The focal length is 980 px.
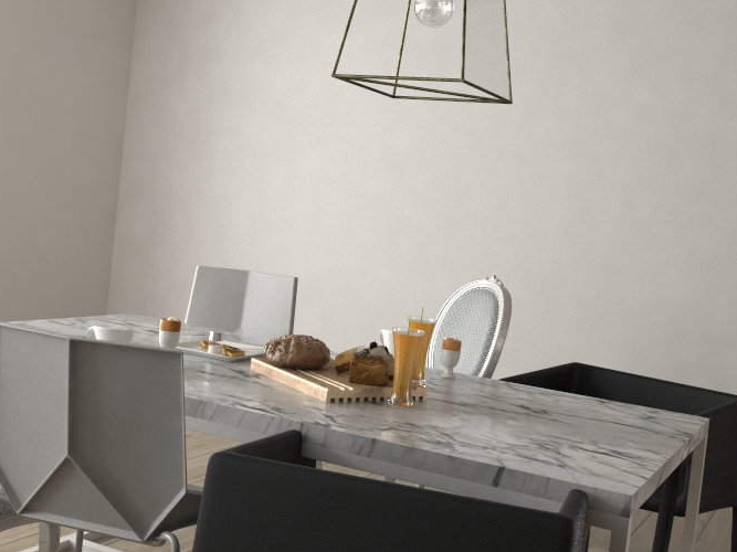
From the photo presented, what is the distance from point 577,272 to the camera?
473 centimetres

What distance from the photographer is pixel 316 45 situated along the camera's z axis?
5.38m

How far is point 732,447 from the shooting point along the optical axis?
260 cm

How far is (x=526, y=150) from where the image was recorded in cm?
484

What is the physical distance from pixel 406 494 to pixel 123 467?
0.48m

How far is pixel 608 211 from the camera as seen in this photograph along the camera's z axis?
4.66 metres

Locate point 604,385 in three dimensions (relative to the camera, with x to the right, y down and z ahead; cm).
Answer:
(71, 33, 294)

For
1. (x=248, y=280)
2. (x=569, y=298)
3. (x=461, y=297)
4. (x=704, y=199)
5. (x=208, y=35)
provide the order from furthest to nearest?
1. (x=208, y=35)
2. (x=569, y=298)
3. (x=704, y=199)
4. (x=248, y=280)
5. (x=461, y=297)

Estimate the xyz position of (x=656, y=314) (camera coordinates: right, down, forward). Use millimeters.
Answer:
(1347, 178, 4564)

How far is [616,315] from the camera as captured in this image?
4651 mm

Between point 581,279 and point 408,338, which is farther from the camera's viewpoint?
point 581,279

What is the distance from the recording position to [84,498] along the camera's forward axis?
1644 millimetres

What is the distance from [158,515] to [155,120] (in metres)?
4.57

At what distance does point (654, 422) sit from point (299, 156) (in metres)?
3.52

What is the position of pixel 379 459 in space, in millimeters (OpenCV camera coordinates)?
(20, 330, 1769)

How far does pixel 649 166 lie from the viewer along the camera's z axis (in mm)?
4571

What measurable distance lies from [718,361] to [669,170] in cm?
90

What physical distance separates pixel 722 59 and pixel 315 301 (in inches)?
95.3

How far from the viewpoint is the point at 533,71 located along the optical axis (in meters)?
4.82

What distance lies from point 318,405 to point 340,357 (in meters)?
0.26

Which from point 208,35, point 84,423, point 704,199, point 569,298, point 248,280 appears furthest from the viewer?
point 208,35

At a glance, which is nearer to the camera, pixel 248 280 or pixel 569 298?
pixel 248 280
